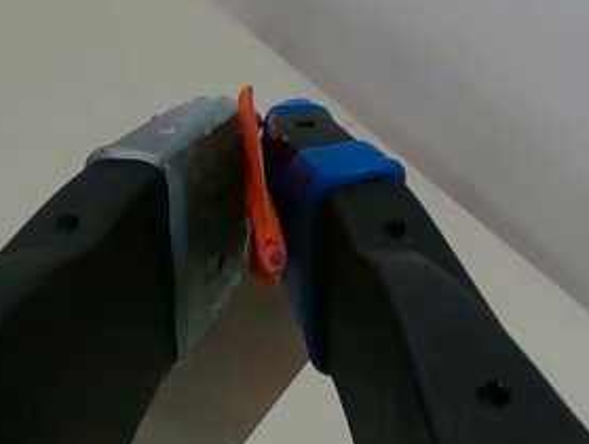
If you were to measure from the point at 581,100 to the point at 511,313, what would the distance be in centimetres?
20.4

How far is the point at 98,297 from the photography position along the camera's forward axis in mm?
90

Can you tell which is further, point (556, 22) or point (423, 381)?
point (556, 22)

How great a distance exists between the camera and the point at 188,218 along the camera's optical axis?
0.112 meters

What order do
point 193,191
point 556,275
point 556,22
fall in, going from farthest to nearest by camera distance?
point 556,275 → point 556,22 → point 193,191

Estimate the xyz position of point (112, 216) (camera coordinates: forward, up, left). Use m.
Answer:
(0.092, 0.001, 0.020)

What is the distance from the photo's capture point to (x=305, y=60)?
780 mm

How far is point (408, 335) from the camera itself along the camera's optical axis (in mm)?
74

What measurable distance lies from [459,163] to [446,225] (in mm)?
189

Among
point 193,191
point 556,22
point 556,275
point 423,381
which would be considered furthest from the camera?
point 556,275

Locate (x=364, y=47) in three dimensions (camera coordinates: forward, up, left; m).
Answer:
(0.729, 0.156, -0.063)

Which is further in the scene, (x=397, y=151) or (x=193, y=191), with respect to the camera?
(x=397, y=151)

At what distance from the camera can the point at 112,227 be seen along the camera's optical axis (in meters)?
0.091

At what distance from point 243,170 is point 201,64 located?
0.458 meters

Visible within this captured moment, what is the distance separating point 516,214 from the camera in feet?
2.358

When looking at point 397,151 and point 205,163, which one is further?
point 397,151

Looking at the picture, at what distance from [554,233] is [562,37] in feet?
0.584

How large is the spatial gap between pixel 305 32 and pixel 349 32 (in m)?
0.051

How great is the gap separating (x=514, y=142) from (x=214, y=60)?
10.50 inches

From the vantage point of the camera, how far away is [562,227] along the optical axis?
69.7 centimetres

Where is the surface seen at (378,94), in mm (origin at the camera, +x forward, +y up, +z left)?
(746, 117, -77)

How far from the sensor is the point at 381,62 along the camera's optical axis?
28.62 inches

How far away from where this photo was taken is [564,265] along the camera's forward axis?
716 millimetres
